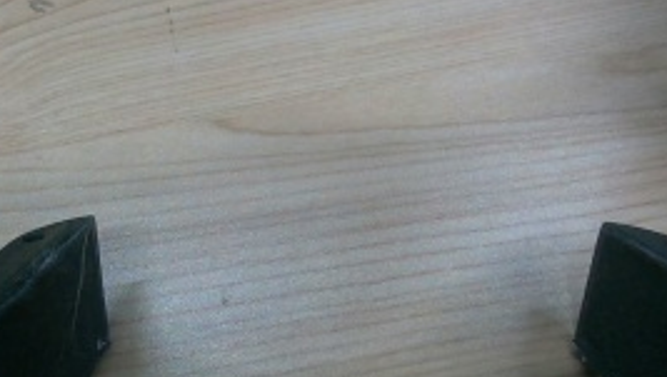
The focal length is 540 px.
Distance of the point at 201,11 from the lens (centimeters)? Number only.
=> 13.7
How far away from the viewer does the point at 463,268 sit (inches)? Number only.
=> 4.3
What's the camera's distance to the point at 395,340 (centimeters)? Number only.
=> 10.1
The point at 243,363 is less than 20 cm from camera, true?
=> yes
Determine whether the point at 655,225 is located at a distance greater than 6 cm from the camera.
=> yes
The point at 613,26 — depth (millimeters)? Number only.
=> 143
